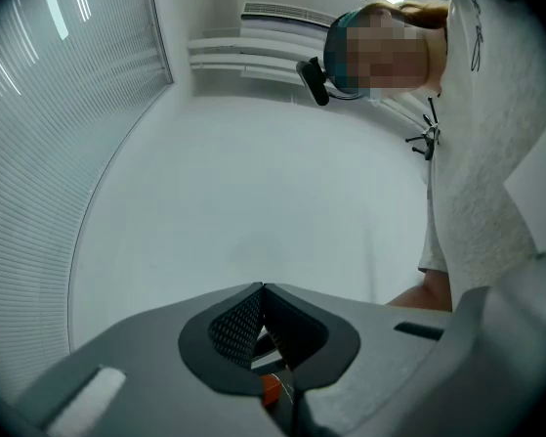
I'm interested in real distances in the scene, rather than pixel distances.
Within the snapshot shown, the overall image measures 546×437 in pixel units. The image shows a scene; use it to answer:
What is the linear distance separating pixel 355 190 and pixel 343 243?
43.5cm

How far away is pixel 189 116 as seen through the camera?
3.546ft

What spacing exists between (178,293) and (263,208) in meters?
0.69

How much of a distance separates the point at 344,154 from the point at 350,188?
333 mm

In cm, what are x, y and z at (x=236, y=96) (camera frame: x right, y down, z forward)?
(-37.1, -129.1, 124.8)

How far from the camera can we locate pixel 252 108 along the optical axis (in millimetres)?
1195

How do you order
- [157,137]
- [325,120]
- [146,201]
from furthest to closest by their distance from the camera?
[325,120] → [157,137] → [146,201]

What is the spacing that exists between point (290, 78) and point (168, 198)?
1.58m

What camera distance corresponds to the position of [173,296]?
0.66 m

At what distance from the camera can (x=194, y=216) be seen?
81.1cm

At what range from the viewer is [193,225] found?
79.5 cm

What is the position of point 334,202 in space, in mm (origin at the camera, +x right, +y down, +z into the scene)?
(418, -104, 958)

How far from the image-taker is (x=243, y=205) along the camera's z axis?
87.0 centimetres

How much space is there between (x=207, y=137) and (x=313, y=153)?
850mm

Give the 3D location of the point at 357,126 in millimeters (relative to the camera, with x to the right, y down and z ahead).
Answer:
(934, -987, 1319)

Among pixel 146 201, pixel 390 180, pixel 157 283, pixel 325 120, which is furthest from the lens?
pixel 325 120

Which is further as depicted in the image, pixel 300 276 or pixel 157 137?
pixel 157 137

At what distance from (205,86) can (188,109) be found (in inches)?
19.05

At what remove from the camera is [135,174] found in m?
0.77

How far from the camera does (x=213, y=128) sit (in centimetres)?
105.4

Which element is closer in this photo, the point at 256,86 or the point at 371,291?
the point at 371,291

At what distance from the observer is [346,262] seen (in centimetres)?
83.8
